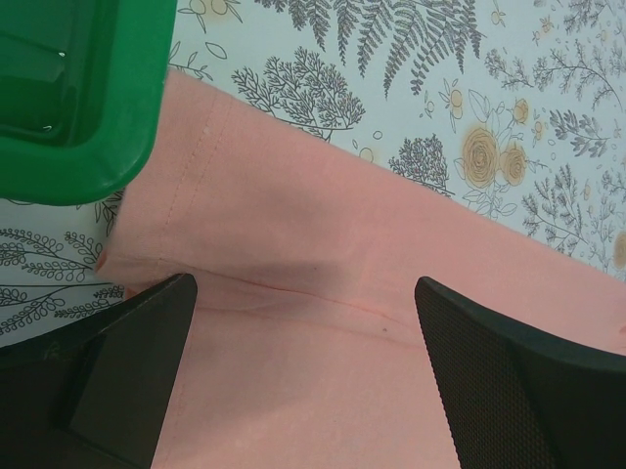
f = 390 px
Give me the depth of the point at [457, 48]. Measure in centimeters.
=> Somewhere near 22.8 cm.
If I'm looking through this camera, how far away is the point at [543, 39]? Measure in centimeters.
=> That's 27.7 cm.
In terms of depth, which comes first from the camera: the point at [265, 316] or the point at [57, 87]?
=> Looks like the point at [57, 87].
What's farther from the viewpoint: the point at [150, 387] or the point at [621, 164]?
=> The point at [621, 164] is further away.
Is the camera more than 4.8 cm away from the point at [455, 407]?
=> Yes
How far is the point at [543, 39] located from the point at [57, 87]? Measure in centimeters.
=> That's roughly 31.3 cm.
